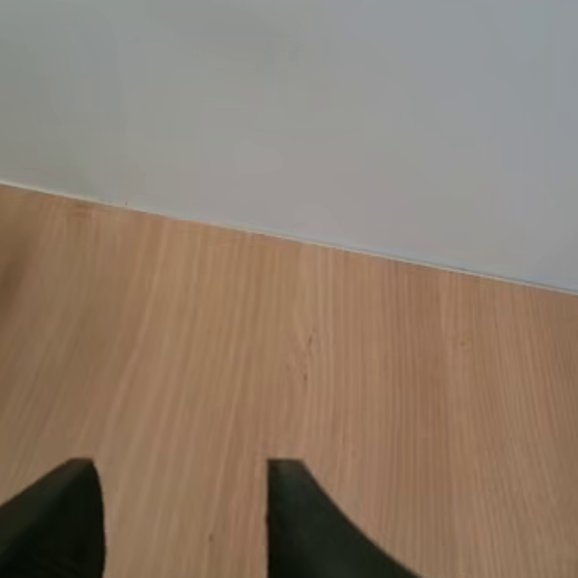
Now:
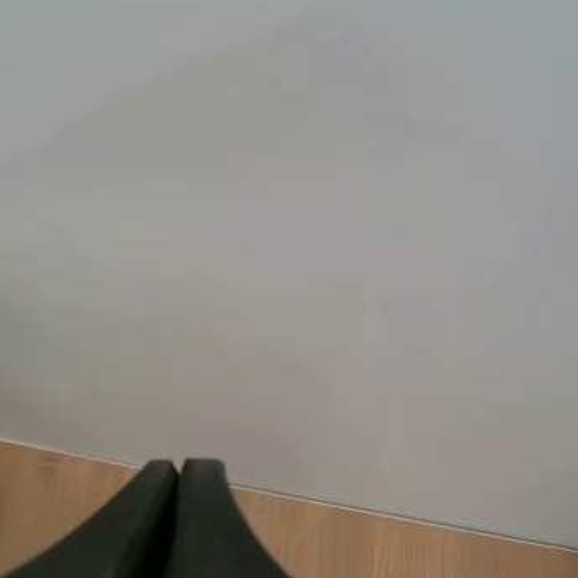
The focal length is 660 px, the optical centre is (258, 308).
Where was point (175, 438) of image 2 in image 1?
[223, 164]
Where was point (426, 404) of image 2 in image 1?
[516, 79]
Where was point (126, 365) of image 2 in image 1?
[174, 45]
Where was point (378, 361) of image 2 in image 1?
[469, 11]
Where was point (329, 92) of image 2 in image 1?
out of view
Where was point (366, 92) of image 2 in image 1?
out of view
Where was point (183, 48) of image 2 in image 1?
out of view
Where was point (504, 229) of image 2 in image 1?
out of view
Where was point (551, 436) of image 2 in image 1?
out of view
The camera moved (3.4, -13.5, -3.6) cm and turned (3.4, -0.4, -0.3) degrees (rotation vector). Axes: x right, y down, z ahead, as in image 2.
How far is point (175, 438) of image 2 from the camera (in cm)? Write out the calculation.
In image 1: (223, 164)
Lens distortion: small
Corrected for the turn = (223, 164) rotated by (-3.4, 0.4, 0.3) degrees = (229, 204)
Shift in y = 204 - 438 = -234 px
Pixels from centre = 204 - 308 = -104 px
Depth = (focal length * move down - pixels from centre * move ahead) / shift = (660 * (-13.5) - (-104) * (-3.6)) / (-234) = (-8910 - 374.4) / (-234) = -9284.4 / (-234) = 39.7 cm
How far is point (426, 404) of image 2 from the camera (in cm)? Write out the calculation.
In image 1: (516, 79)
Lens distortion: small
Corrected for the turn = (516, 79) rotated by (-3.4, 0.4, 0.3) degrees = (518, 123)
Shift in y = 123 - 404 = -281 px
Pixels from centre = 123 - 308 = -185 px
Depth = (focal length * move down - pixels from centre * move ahead) / shift = (660 * (-13.5) - (-185) * (-3.6)) / (-281) = (-8910 - 666) / (-281) = -9576 / (-281) = 34.1 cm
